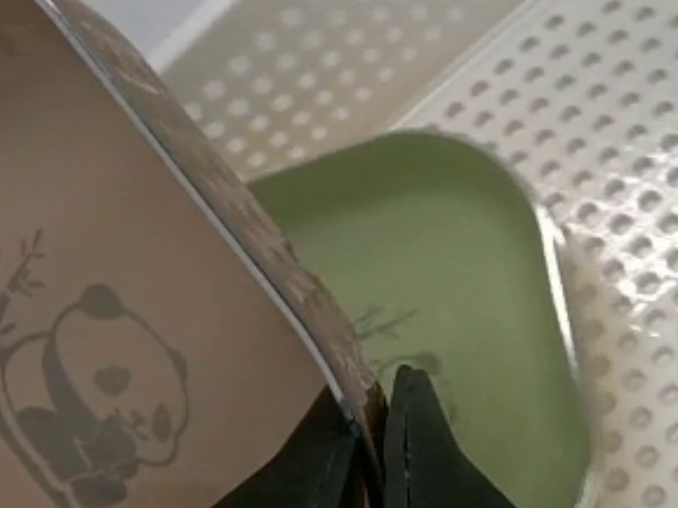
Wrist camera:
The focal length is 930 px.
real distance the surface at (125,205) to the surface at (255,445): 0.05 m
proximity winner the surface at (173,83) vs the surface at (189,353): the surface at (189,353)
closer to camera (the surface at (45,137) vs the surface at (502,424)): the surface at (45,137)
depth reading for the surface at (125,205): 0.18 m
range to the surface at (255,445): 0.18 m
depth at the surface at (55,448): 0.19 m
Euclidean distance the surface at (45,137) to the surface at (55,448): 0.06 m
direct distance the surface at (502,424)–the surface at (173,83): 0.15 m
